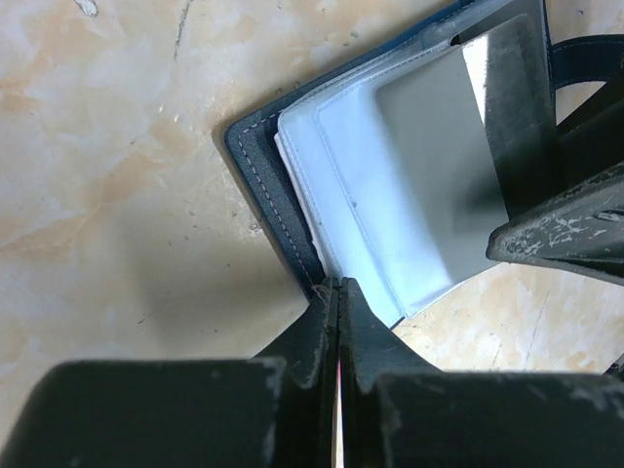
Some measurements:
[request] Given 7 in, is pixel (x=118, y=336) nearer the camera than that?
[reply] yes
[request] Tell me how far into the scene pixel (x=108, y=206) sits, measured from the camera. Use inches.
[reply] 4.4 in
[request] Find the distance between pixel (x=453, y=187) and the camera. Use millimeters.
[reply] 149 mm
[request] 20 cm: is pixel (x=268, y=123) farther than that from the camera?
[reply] no
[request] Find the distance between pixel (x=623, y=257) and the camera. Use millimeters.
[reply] 139 mm
